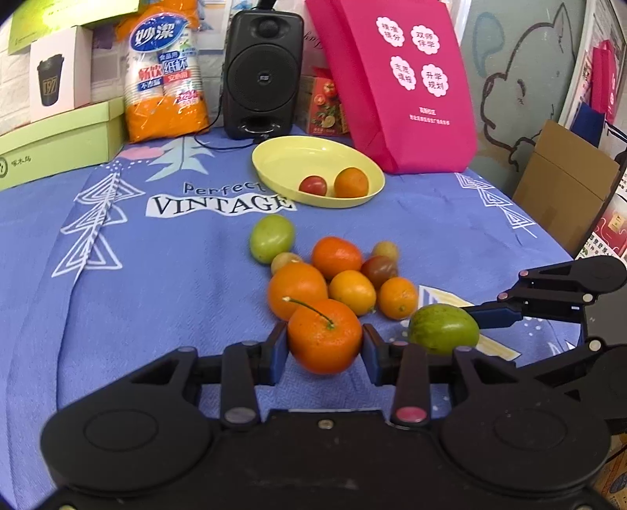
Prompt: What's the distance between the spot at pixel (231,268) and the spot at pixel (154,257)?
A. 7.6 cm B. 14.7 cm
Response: A.

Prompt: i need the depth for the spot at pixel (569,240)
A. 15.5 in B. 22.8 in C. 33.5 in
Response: C.

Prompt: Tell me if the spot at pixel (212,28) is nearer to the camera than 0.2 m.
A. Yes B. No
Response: B.

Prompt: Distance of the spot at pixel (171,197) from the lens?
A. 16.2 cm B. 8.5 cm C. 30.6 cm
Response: C.

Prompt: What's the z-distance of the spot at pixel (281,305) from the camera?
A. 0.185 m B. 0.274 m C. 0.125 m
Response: A.

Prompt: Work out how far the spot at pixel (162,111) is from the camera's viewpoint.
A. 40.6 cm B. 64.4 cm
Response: A.

